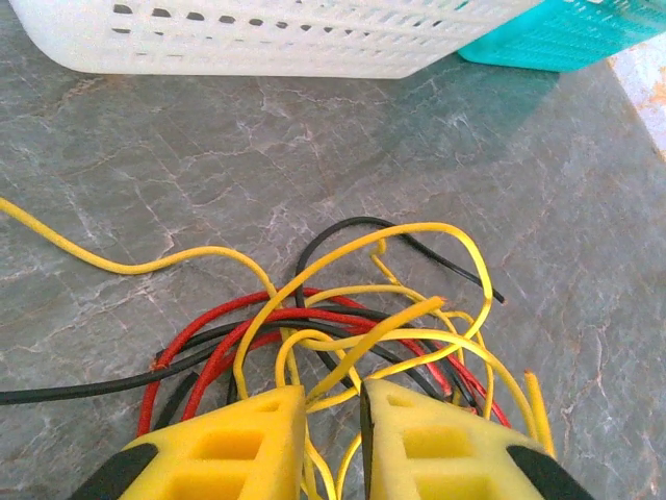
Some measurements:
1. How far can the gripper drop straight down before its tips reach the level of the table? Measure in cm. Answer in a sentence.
The tips are 6.0 cm up.
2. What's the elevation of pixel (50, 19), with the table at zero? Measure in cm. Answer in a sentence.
Its height is 3.3 cm.
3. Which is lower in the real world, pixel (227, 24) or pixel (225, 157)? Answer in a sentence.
Pixel (225, 157) is lower.
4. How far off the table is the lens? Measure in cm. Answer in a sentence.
The camera is at 14.5 cm.
